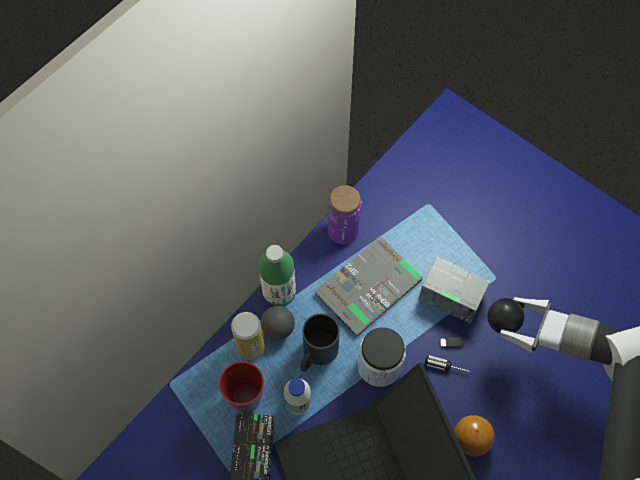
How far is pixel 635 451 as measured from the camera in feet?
4.32

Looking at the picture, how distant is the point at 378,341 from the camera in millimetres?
1572

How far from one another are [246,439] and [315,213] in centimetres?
123.0

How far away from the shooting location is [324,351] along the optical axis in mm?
1595

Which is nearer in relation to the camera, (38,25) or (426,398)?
(426,398)

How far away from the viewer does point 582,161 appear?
2.90 metres

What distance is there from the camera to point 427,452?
1498 mm

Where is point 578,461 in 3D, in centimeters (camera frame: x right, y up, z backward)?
(47.9, -41.0, -159.4)

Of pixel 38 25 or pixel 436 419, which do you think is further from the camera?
pixel 38 25

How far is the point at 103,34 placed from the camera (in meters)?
1.32

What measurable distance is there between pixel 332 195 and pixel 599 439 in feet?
2.23

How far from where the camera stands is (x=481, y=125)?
1.91 m

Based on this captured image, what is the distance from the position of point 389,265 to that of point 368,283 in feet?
0.19

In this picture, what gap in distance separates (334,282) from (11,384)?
0.70 metres

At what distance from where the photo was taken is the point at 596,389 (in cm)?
165.2

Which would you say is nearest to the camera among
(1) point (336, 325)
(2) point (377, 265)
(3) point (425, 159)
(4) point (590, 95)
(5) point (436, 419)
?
(5) point (436, 419)

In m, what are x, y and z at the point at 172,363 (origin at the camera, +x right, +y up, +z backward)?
(-0.424, -0.355, -2.472)
